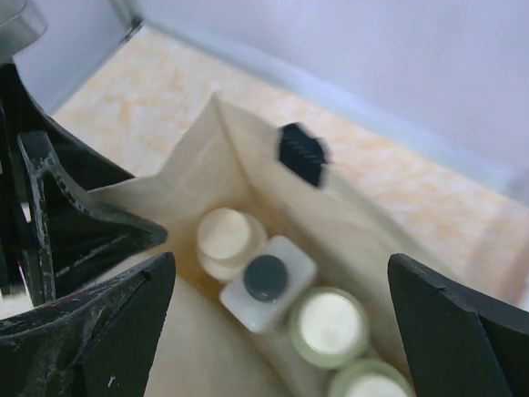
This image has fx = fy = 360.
[request] How far do the arm's fingertips sit from the cream-capped bottle at pixel x=227, y=236? I need it in millimetres. Tell me briefly.
[reply] About 164 mm straight-line.
[request] Compute the distance from the fingertips to the dark cap. I need it in millimetres. Tell me briefly.
[reply] About 123 mm straight-line.
[request] The navy handle — how far ahead of the fingertips along the approach axis? I need it in millimetres. Answer in a sentence.
[reply] It's 87 mm.
[request] Report the distance the olive-green bottle at pixel x=329, y=325 lies ahead of the fingertips along the gripper's heading. I need it in millimetres. Tell me briefly.
[reply] Around 30 mm forward.
[request] How far are the tips of the gripper jaws from the canvas bag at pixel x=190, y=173? I need it in millimetres. Answer in a sentence.
[reply] Distance is 135 mm.
[request] Which direction, left or right, aligns the end effector with the olive-green bottle at pixel x=329, y=325? Tell me briefly.
[reply] Right!
